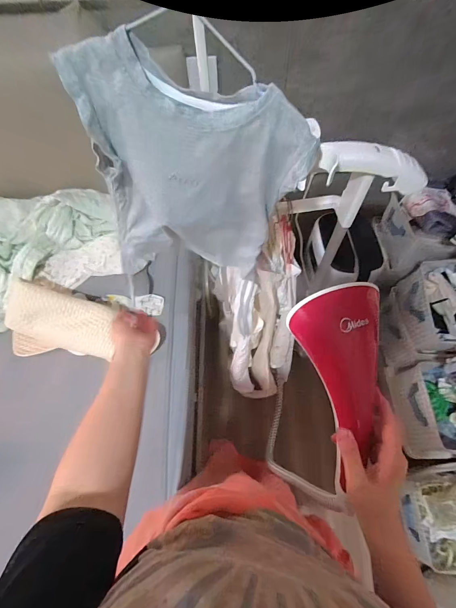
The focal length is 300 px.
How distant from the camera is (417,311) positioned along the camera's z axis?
1015mm

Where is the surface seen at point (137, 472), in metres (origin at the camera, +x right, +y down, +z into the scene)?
(-0.249, 0.462, 0.827)

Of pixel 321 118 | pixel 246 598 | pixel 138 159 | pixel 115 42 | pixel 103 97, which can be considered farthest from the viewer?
pixel 321 118

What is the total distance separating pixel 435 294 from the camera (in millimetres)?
1001

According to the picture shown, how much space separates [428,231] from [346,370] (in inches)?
36.77

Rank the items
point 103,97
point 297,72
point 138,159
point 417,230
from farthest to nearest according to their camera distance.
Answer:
point 417,230
point 297,72
point 138,159
point 103,97

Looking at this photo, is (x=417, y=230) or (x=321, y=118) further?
(x=417, y=230)

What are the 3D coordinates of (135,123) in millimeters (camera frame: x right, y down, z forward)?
(-117, -229, 384)

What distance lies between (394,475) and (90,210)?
1053 mm

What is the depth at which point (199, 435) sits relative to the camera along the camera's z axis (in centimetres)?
109.5

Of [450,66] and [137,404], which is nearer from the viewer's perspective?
[137,404]

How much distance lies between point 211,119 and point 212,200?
0.13m

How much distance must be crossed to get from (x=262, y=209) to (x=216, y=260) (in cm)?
19.0

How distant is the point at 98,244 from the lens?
3.280ft

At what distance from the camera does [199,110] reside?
1.158 feet

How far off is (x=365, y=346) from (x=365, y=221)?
3.130 ft

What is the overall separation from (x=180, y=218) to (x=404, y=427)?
1118 mm

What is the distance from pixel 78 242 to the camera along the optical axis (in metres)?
0.99

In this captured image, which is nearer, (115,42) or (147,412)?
(115,42)

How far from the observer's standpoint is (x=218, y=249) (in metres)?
0.61

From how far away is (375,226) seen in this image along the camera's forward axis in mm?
1279

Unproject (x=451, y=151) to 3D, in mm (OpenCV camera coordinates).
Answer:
(829, -566, 1120)

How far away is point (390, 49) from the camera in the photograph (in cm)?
96.0
